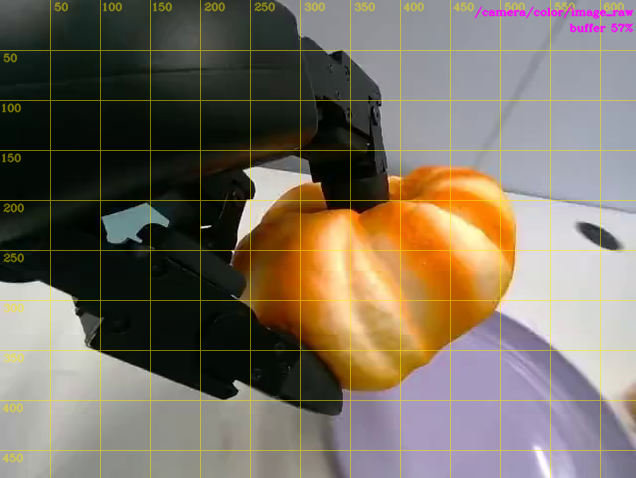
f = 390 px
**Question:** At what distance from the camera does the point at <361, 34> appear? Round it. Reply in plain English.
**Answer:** That's 39 cm.

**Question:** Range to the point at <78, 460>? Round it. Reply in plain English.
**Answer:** The point at <78, 460> sits about 19 cm away.

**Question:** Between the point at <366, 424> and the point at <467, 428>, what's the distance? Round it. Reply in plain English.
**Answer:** I'd say 7 cm.

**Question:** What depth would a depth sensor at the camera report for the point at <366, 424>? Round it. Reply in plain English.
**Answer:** It's roughly 24 cm from the lens.

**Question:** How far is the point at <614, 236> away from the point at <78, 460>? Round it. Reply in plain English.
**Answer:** Close to 61 cm.

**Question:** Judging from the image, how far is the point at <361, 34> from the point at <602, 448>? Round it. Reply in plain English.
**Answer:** My estimate is 39 cm.

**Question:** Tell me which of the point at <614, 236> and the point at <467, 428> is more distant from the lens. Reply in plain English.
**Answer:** Probably the point at <614, 236>.

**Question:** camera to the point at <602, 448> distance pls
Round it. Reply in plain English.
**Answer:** Estimated at 25 cm.

